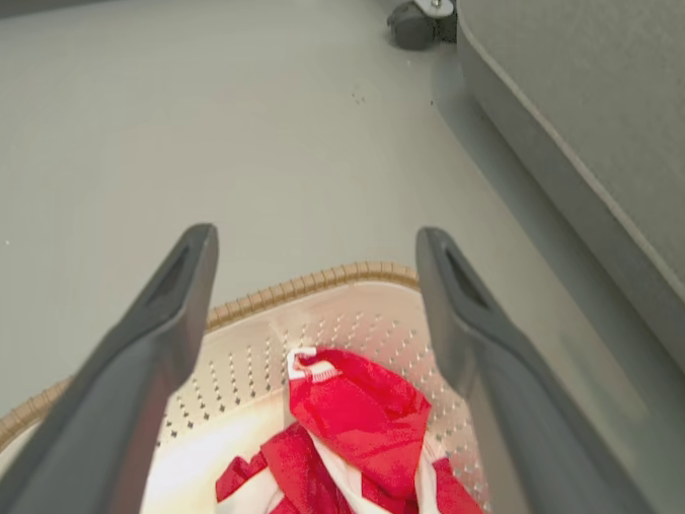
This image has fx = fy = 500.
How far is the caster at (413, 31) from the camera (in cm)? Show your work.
Real span ≈ 6.5 cm
Edges: (391, 13), (431, 45)
Span in the image = √((431 − 391)² + (45 − 13)²) = 51 px
Depth = focal length × real span / span in the image = 500 × 6.5 / 51 = 63.7 cm
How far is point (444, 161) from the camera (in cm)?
54.6
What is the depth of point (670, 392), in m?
0.438
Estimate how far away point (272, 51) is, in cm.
60.3
